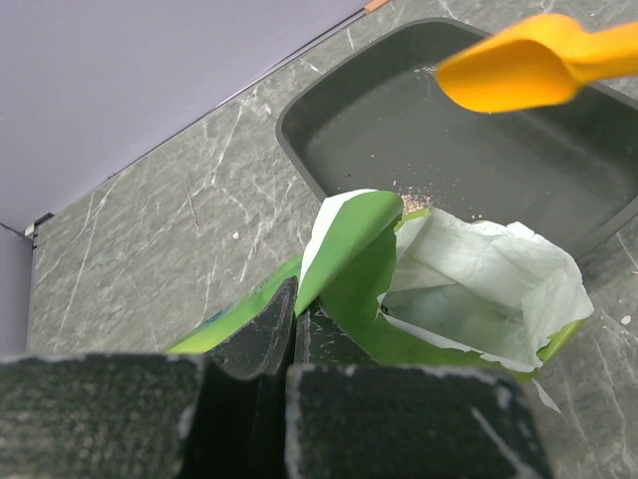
In camera coordinates, point 286,190 has a depth of 500mm.
Looking through the camera, point 113,347 is about 470mm away.
From where the picture was taken, point 136,287 is about 509mm away.
